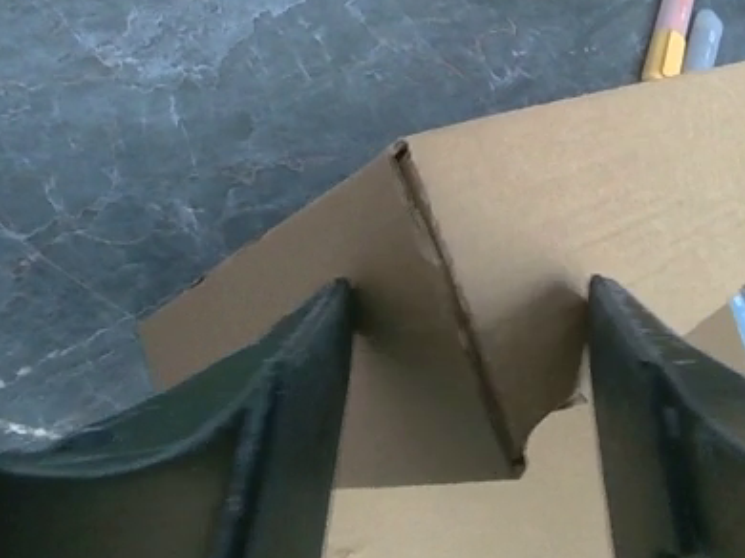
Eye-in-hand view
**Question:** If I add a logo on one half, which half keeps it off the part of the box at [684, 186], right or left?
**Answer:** left

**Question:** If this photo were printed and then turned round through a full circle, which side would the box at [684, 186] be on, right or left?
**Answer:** right

